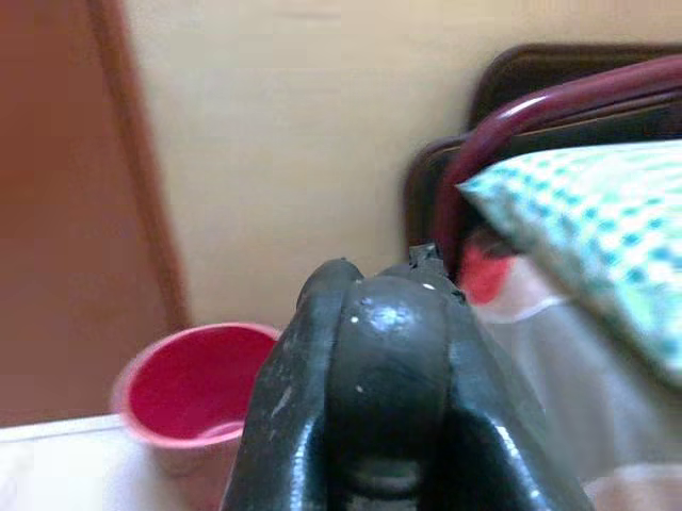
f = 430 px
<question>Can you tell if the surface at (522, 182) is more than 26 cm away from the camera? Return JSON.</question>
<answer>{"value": true}</answer>
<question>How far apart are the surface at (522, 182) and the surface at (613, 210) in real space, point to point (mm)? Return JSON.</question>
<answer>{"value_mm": 138}</answer>
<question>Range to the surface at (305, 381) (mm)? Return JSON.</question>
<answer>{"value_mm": 59}</answer>
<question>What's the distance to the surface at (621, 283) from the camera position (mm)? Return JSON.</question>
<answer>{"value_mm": 414}</answer>
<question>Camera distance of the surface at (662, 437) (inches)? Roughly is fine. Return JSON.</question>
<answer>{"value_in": 15}</answer>
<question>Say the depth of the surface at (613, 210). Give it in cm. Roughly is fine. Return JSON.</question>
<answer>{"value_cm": 45}</answer>
